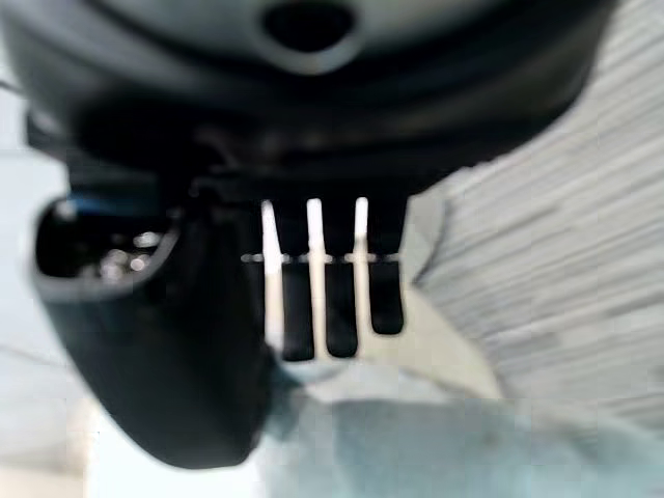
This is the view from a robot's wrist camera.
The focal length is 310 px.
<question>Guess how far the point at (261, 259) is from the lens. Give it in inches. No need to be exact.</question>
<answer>Approx. 4 inches</answer>
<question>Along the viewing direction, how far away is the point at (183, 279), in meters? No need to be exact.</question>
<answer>Approx. 0.07 meters</answer>
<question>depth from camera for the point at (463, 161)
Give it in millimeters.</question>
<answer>Approx. 60 millimeters</answer>
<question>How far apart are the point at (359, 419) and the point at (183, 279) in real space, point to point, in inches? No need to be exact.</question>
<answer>Approx. 3 inches</answer>
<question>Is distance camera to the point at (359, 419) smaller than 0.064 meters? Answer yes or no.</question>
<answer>No</answer>
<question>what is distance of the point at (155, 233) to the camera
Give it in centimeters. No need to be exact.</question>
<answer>Approx. 7 centimeters</answer>
